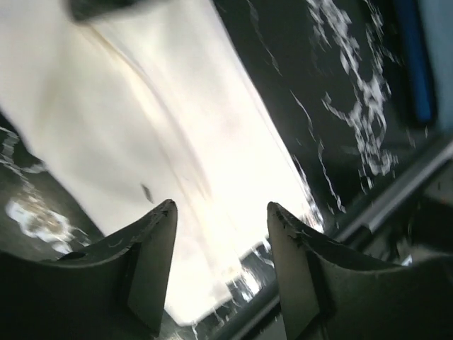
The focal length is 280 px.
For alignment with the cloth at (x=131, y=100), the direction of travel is left.
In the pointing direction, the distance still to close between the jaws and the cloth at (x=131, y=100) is 3.3 inches.
